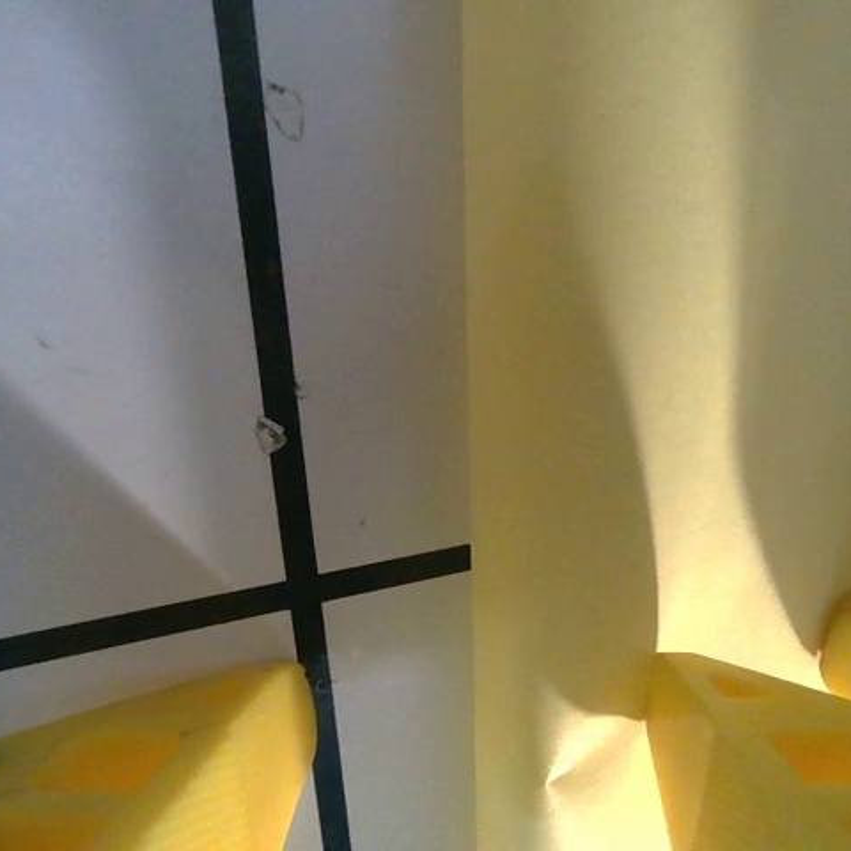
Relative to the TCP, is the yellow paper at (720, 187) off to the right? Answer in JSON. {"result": true}
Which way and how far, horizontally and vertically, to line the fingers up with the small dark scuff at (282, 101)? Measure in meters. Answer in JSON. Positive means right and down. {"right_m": -0.02, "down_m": -0.07}
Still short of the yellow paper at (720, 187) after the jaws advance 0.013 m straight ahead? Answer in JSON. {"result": true}
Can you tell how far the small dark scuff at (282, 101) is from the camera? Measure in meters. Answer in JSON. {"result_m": 0.07}
